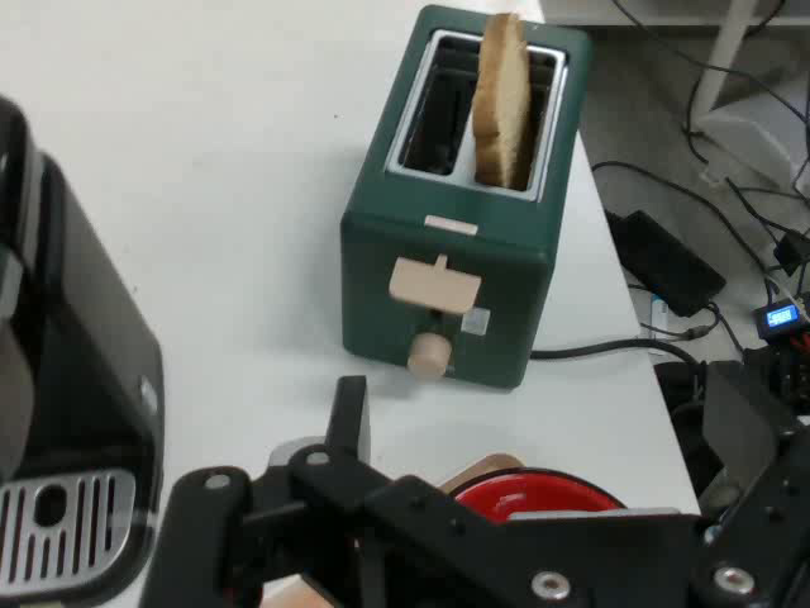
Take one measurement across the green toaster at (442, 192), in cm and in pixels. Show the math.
Actual span ≈ 12.2 cm
Opposite edges: (358, 178), (562, 214)
Span in the image = sqrt((562 - 358)^2 + (214 - 178)^2) = 207 px
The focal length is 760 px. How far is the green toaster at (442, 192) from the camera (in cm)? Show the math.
Distance = focal length * actual span / span in the image = 760 * 12.2 / 207 = 44.8 cm
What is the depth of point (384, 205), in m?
0.444
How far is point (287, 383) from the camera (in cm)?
55.3
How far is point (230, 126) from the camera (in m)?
0.706
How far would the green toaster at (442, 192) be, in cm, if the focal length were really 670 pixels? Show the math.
Distance = focal length * actual span / span in the image = 670 * 12.2 / 207 = 39.5 cm
